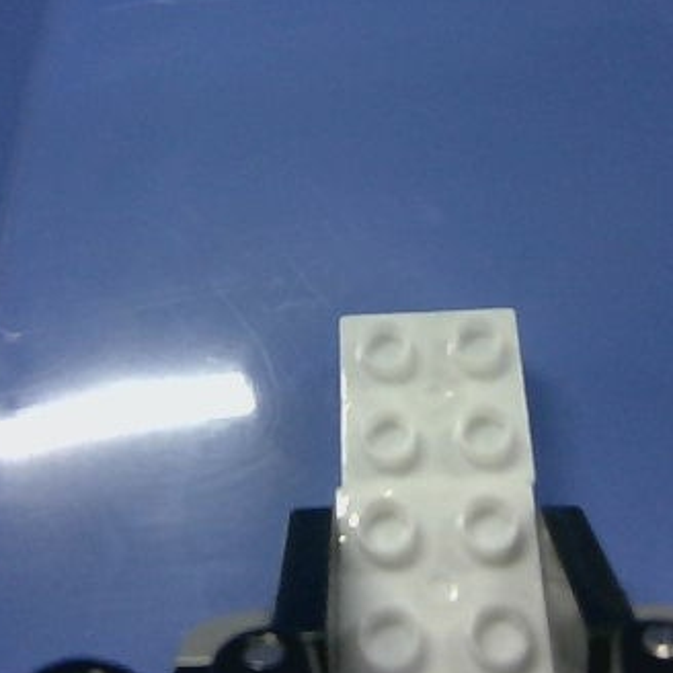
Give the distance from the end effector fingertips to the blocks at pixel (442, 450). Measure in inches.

approx. 0.8 in

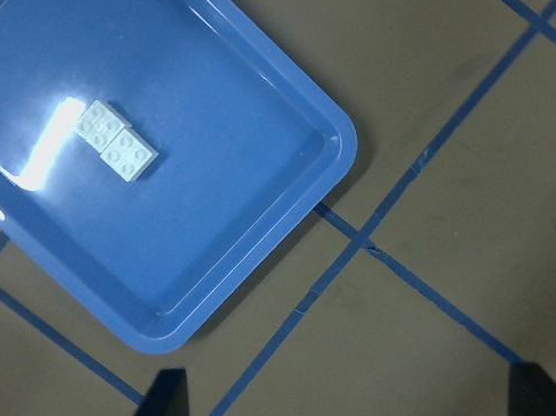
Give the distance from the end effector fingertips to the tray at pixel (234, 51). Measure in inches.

approx. 13.6 in

